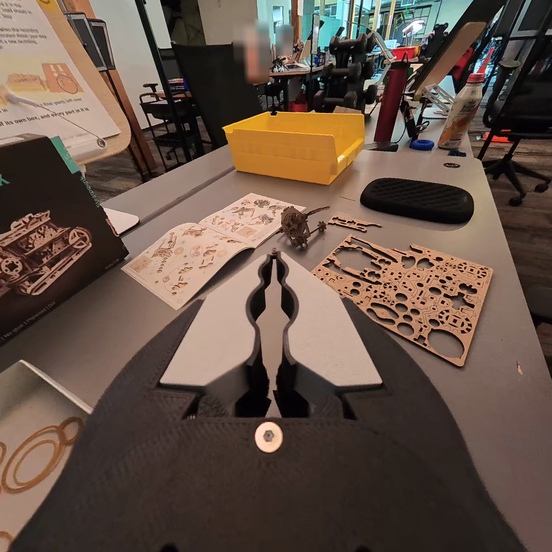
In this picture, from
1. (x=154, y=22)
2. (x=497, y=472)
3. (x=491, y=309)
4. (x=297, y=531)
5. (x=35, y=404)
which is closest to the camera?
(x=297, y=531)

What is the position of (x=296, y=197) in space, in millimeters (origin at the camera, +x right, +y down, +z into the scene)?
(44, -165, 489)

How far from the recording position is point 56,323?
27.9cm

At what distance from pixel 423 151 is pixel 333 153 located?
50.5cm

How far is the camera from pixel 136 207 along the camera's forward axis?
0.500 m

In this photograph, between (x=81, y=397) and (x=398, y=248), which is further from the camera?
(x=398, y=248)

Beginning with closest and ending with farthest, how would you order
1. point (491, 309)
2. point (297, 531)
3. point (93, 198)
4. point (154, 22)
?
point (297, 531)
point (491, 309)
point (93, 198)
point (154, 22)

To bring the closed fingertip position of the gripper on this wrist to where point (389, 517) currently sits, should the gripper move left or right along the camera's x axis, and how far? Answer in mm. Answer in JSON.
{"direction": "right", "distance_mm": 20}

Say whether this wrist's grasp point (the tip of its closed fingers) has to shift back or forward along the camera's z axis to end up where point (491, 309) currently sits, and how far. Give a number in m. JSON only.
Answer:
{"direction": "forward", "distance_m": 0.104}

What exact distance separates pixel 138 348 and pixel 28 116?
0.329 metres

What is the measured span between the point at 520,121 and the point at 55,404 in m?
2.448

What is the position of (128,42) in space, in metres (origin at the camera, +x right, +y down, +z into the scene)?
(-2.392, -3.789, 3.752)

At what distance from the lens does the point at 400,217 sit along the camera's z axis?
40.8 cm

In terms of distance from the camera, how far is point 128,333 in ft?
0.860

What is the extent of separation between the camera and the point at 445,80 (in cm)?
187.5

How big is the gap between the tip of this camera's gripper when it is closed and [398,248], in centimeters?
26.9

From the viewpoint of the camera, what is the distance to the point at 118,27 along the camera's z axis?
11.783 feet

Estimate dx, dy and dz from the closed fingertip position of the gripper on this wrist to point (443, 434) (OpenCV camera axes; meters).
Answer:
(0.039, 0.051, -0.099)

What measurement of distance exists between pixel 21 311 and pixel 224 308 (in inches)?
12.74

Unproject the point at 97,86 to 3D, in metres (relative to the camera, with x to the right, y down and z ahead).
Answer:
(-0.274, -0.291, 0.356)

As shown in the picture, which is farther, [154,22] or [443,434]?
[154,22]

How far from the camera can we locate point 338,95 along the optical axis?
1.008m

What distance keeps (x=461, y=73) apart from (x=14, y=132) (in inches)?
180.68

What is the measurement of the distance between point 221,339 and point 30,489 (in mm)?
224

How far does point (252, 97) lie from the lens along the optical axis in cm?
113.4

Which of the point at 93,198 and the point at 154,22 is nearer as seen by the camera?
the point at 93,198

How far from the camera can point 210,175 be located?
61.8 centimetres
